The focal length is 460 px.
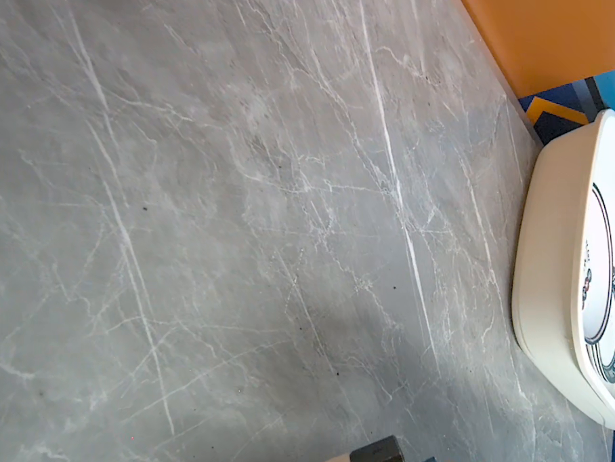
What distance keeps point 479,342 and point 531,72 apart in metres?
0.323

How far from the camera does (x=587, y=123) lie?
0.559m

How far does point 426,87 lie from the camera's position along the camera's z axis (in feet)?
1.344

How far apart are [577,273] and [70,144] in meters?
0.410

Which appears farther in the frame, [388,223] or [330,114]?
[388,223]

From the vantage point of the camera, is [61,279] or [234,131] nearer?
[61,279]

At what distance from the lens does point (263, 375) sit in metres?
0.279

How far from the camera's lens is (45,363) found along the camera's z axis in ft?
0.712

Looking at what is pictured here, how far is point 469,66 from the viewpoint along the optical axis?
46.5cm

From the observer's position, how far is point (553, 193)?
0.479 m

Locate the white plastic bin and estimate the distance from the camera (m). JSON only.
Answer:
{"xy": [552, 273], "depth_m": 0.433}

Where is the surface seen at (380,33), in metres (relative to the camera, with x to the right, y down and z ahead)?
(0.061, -0.145, 0.374)

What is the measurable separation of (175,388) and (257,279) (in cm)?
7.1

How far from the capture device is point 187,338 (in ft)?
0.833

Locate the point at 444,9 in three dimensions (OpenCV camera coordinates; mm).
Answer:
(135, -199, 441)

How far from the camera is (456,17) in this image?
45.4cm

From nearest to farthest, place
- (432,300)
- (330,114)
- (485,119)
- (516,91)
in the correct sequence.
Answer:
(330,114)
(432,300)
(485,119)
(516,91)

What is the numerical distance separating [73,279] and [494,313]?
1.266ft
